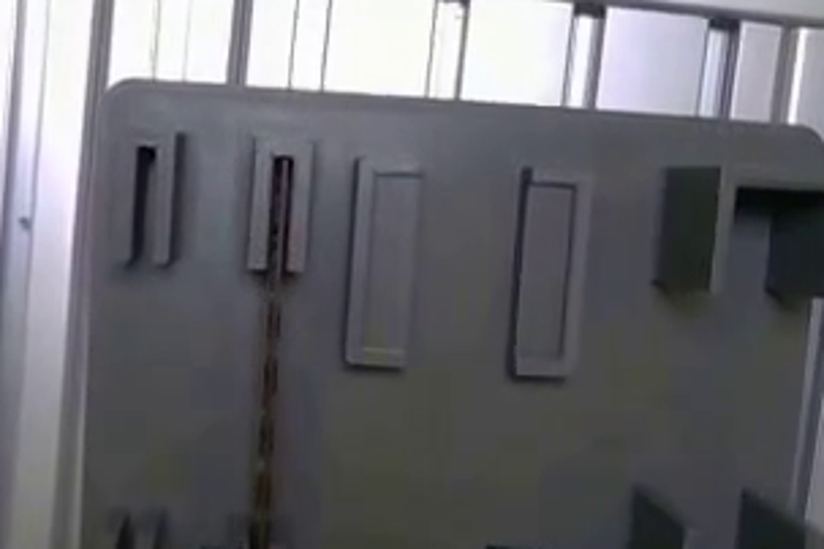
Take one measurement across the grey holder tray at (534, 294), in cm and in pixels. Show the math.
True size: about 20.5 cm
Edge pixels: (85, 441), (790, 489)
Size in the image = sqrt((790 - 85)^2 + (489 - 441)^2) = 707 px
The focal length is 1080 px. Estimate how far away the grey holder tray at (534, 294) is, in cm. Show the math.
Depth = focal length * true size / size in the image = 1080 * 20.5 / 707 = 31.3 cm
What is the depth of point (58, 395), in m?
0.31
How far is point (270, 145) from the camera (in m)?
0.28
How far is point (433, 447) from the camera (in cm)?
30.9
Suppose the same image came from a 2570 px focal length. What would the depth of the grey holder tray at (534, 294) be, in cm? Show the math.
Depth = focal length * true size / size in the image = 2570 * 20.5 / 707 = 74.5 cm
